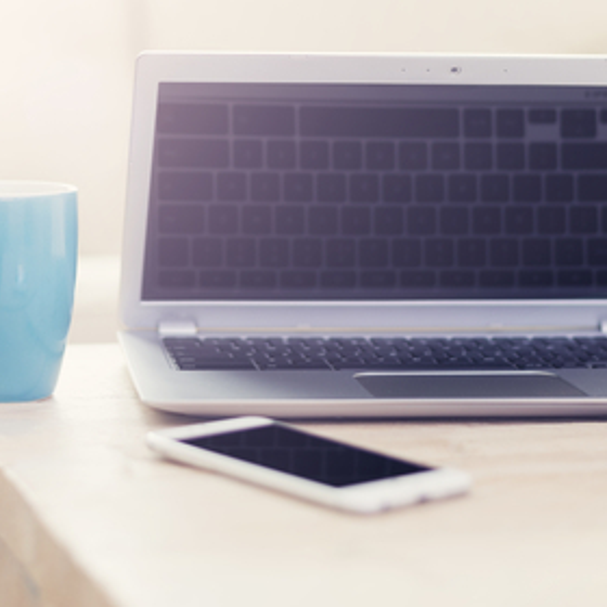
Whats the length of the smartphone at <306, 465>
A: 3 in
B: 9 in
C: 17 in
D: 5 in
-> D: 5 in
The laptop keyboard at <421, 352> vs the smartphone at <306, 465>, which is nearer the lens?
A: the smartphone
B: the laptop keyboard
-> A: the smartphone
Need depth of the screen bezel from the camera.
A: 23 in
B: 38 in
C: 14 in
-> B: 38 in
